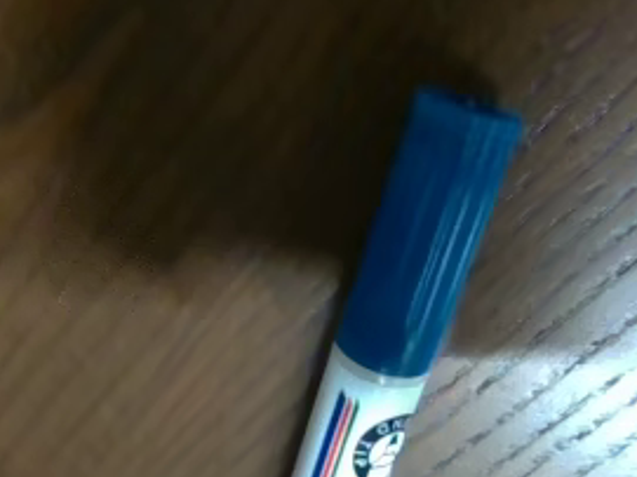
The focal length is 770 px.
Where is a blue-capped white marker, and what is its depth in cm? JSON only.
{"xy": [459, 139], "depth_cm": 9.5}
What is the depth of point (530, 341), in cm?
11.7
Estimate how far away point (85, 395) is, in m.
0.143
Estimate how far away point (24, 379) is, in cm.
14.5
